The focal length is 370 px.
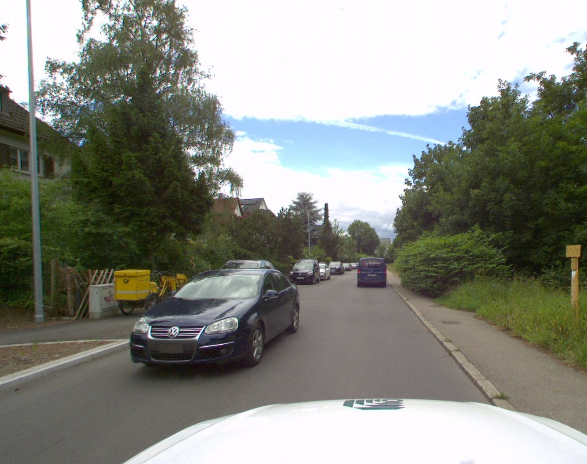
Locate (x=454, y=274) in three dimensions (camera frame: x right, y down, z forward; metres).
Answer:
(6.02, 1.57, 12.71)

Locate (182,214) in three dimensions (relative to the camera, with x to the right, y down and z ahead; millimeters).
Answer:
(-3660, -539, 13987)

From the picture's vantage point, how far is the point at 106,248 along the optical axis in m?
13.6

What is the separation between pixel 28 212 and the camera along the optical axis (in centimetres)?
1175

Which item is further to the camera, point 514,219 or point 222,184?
point 222,184

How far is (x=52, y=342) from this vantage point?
7775 mm

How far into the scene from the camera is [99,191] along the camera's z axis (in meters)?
14.1

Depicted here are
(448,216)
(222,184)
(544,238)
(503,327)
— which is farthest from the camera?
(222,184)

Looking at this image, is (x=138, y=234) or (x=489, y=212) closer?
(x=138, y=234)

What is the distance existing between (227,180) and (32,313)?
12.7 meters

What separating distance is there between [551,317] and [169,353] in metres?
6.35

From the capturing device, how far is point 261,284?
7.68m

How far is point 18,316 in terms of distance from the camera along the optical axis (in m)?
10.6

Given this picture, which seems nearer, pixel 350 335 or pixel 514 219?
pixel 350 335

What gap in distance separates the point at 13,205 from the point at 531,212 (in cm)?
2032

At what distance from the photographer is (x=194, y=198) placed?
14.3 m

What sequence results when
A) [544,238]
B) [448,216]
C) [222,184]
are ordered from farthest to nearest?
[222,184] → [448,216] → [544,238]

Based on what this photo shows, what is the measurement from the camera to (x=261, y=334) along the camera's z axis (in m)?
6.08

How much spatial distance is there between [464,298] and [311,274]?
15.5m

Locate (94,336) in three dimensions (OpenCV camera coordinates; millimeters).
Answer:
(-3802, 2089, 8118)

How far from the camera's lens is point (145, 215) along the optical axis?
1347 cm

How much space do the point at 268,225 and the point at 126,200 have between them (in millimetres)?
16226

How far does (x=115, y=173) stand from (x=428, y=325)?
11173 mm
